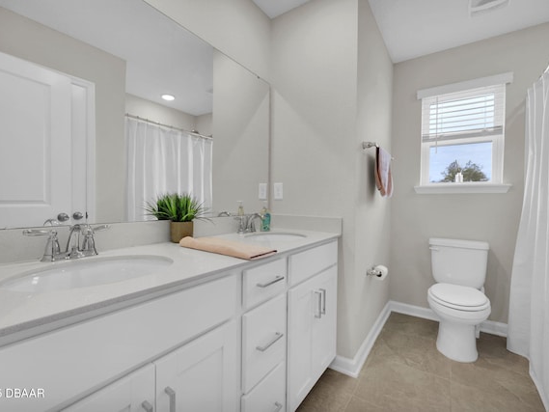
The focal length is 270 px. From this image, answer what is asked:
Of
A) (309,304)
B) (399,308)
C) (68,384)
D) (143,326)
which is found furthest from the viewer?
(399,308)

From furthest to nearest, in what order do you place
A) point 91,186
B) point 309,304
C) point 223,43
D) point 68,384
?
point 223,43 > point 309,304 > point 91,186 > point 68,384

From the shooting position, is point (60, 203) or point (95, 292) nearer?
point (95, 292)

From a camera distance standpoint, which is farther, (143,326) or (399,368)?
(399,368)

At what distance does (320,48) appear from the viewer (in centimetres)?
179

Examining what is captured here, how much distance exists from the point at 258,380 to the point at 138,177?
1003 millimetres

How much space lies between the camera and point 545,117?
1641mm

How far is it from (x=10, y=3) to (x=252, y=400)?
5.20 feet

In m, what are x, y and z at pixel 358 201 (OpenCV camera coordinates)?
(0.55, -0.03, 1.72)

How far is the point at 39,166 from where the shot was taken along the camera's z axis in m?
0.92

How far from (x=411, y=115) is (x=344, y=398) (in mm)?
2441

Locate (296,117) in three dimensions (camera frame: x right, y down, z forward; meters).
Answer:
(0.16, -0.63, 1.90)

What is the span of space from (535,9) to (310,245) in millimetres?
2410

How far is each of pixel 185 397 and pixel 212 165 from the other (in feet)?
3.86

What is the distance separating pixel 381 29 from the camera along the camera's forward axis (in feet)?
7.06

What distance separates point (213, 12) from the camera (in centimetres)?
157

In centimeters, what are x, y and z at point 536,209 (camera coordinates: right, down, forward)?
(173, 3, 175)

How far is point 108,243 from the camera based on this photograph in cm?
111

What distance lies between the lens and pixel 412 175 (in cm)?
258

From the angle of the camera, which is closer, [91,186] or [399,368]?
[91,186]

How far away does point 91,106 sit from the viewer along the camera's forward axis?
3.43 ft

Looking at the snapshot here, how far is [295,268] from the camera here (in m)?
1.27

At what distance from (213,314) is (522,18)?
2960mm
